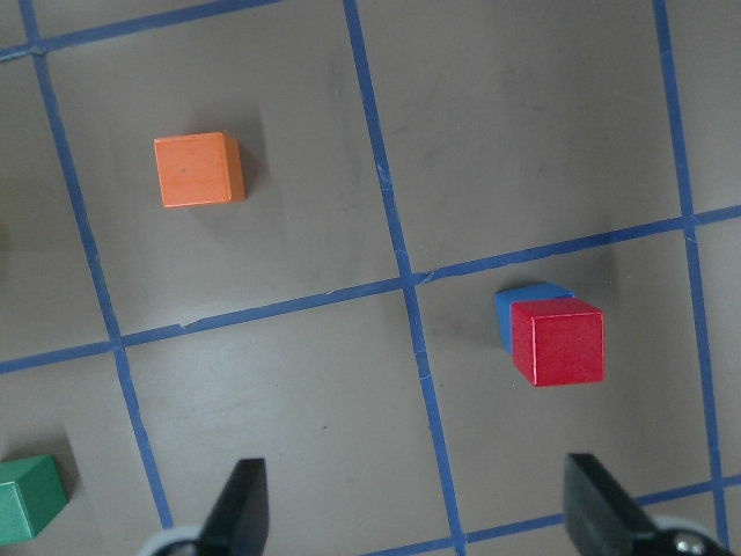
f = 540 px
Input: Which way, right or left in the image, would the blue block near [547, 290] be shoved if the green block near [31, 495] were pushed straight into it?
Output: right
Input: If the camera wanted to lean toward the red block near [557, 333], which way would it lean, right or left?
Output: right
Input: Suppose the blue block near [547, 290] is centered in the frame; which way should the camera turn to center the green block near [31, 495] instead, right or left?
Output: left
